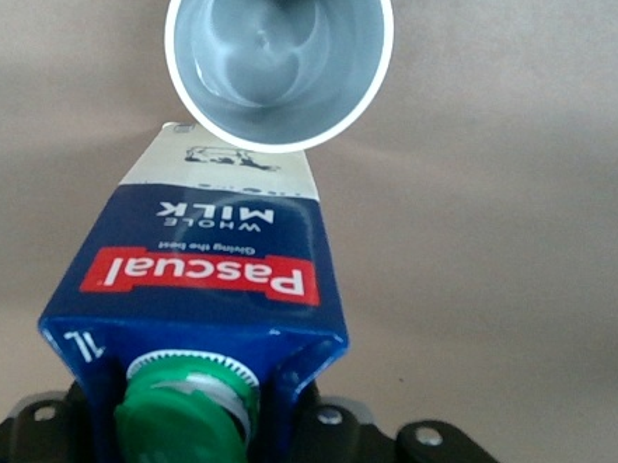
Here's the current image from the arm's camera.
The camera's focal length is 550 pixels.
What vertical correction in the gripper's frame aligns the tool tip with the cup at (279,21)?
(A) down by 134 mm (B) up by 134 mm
(B)
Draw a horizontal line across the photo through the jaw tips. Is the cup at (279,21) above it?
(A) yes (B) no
(A)
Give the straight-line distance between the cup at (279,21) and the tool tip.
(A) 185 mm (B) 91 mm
(A)
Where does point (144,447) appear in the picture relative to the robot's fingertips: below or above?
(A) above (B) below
(B)
